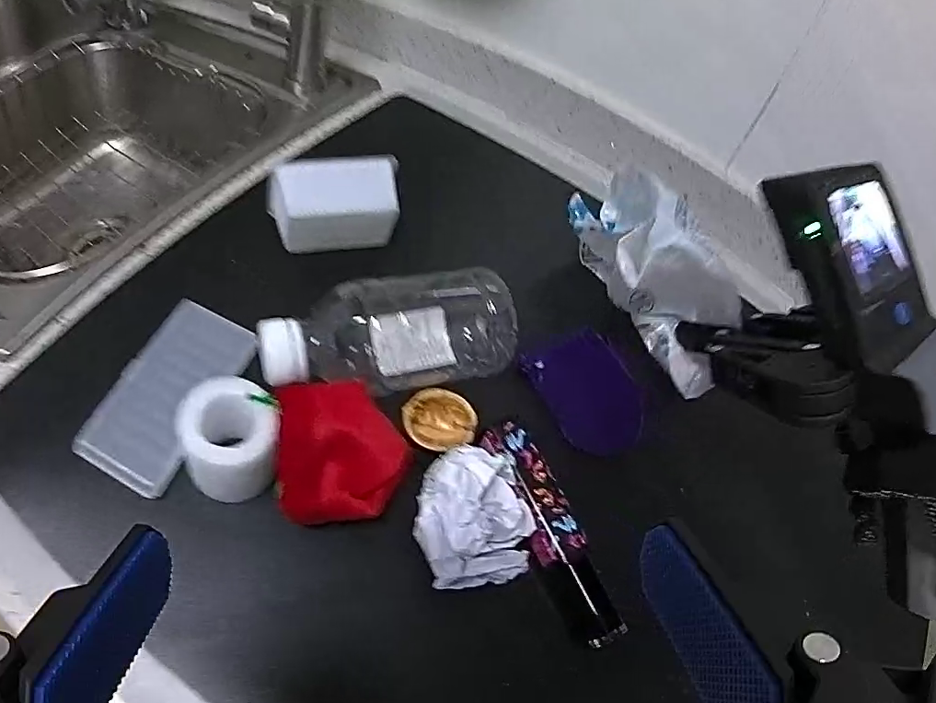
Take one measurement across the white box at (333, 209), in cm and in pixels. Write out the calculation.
Physical size: about 5.8 cm
Endpoints: (330, 159), (337, 251)
Apparent size = sqrt((337 - 330)^2 + (251 - 159)^2) = 92 px
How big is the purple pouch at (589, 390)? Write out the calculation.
Physical size: about 8.1 cm
Endpoints: (554, 336), (628, 449)
Apparent size = sqrt((628 - 554)^2 + (449 - 336)^2) = 135 px
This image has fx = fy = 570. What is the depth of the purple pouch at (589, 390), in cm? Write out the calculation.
Depth = focal length * physical size / apparent size = 570 * 8.1 / 135 = 34.2 cm
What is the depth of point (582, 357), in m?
0.327
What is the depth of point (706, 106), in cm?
37.8
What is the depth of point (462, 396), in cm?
31.5
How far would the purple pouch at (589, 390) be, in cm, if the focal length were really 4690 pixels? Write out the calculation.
Depth = focal length * physical size / apparent size = 4690 * 8.1 / 135 = 281.4 cm
